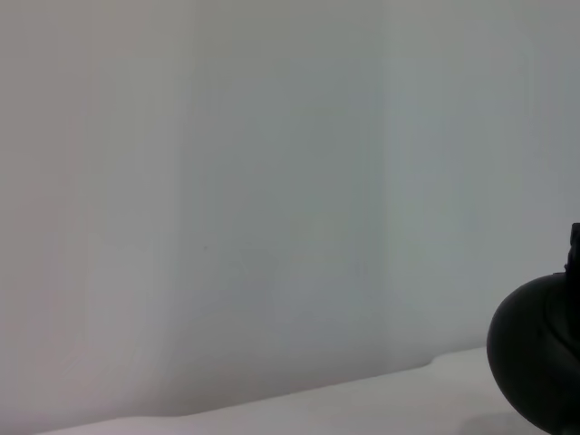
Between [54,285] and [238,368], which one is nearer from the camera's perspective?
[54,285]

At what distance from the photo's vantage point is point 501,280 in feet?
2.510

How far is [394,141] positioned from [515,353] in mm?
378

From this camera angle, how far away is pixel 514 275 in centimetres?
77.7

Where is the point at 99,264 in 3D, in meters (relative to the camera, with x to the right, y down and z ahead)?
(-0.167, 0.040, 0.501)

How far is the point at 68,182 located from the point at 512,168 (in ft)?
1.878

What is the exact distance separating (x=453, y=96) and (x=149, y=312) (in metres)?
0.453

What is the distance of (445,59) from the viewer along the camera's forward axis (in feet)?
2.255

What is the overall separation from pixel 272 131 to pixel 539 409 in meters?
0.366

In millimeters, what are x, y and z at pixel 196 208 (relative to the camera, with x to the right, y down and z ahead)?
(-86, -11, 542)

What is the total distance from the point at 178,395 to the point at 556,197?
23.72 inches

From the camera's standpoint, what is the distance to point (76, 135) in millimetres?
485

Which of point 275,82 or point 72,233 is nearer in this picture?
point 72,233

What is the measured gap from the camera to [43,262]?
1.572 ft

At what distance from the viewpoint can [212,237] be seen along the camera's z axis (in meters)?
0.552

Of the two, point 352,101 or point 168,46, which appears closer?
point 168,46

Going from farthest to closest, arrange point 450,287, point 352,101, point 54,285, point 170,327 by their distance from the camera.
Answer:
point 450,287, point 352,101, point 170,327, point 54,285

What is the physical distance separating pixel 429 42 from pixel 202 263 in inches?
15.13

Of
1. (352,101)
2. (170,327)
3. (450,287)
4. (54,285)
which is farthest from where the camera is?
(450,287)

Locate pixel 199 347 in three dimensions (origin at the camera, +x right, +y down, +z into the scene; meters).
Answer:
(-0.084, 0.128, 0.553)

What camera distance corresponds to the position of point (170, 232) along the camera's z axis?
0.530 m

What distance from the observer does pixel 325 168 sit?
0.612 m

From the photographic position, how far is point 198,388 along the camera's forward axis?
1.819ft
